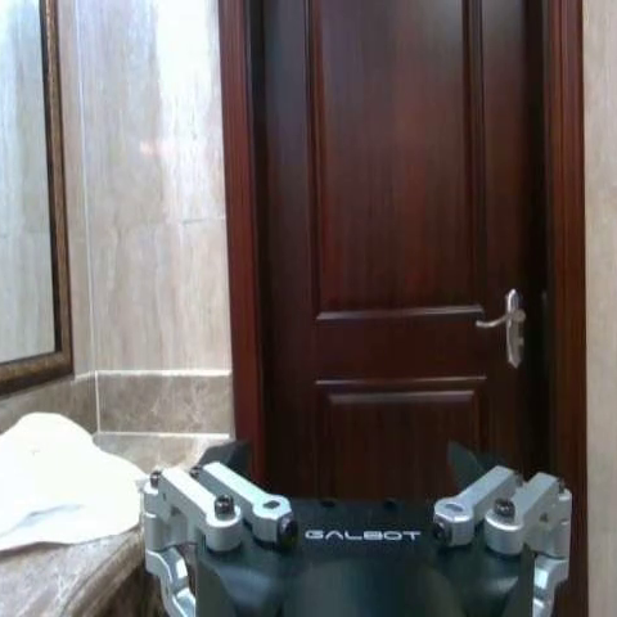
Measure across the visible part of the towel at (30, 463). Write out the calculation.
Real size ≈ 20.2 cm
Edges: (24, 415), (42, 543)
Size in pixels = sqrt((42 - 24)^2 + (543 - 415)^2) = 129 px
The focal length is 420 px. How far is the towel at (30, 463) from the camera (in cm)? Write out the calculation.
Distance from the camera = focal length * real size / size in pixels = 420 * 20.2 / 129 = 65.8 cm
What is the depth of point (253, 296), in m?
1.049
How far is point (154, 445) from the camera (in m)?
1.014
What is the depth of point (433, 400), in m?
1.117
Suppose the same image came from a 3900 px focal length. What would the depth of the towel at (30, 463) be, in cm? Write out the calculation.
Distance from the camera = focal length * real size / size in pixels = 3900 * 20.2 / 129 = 610.7 cm
